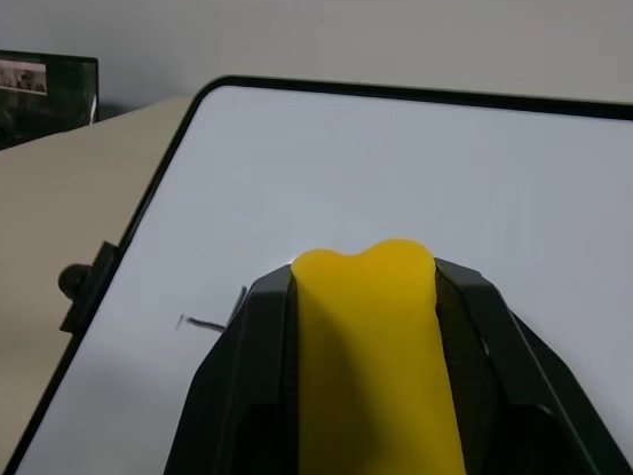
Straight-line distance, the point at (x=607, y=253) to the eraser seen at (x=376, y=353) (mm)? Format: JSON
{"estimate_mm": 58}
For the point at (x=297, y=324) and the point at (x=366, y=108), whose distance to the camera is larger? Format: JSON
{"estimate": "point at (x=366, y=108)"}
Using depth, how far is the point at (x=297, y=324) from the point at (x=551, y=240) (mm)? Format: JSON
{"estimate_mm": 64}
